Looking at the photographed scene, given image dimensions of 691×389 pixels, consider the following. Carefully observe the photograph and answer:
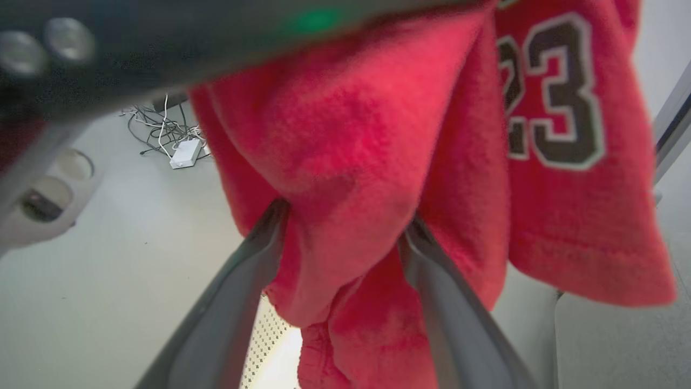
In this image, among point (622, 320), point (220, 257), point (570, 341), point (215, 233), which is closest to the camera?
point (622, 320)

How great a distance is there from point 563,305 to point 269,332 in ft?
1.754

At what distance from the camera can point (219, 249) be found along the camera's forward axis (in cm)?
77.0

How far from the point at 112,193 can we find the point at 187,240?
0.508 meters

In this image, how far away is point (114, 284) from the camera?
0.689 metres

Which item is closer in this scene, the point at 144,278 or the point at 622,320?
the point at 622,320

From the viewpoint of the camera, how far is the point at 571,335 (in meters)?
0.383

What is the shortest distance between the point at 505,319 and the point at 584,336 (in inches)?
9.18

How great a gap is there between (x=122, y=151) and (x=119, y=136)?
224 millimetres

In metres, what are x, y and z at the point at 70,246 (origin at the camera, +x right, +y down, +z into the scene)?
(-0.872, 0.173, 0.808)

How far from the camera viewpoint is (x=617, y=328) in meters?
0.297

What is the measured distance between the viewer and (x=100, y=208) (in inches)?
37.20

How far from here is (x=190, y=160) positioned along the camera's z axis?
1123 mm

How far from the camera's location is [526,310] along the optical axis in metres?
0.585

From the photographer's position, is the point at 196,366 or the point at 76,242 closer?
the point at 196,366

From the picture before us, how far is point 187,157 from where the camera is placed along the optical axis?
3.726 feet

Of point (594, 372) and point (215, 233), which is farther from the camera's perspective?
point (215, 233)

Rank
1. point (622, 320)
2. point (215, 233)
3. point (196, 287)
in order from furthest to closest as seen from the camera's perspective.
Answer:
point (215, 233), point (196, 287), point (622, 320)

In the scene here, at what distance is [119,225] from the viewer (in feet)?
2.853

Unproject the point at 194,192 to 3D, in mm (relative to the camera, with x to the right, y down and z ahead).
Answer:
(-559, -1, 992)

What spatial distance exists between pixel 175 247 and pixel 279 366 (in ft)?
1.636

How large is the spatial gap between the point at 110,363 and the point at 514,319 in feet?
2.884

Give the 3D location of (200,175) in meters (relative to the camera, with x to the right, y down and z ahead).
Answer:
(-0.586, -0.070, 1.079)
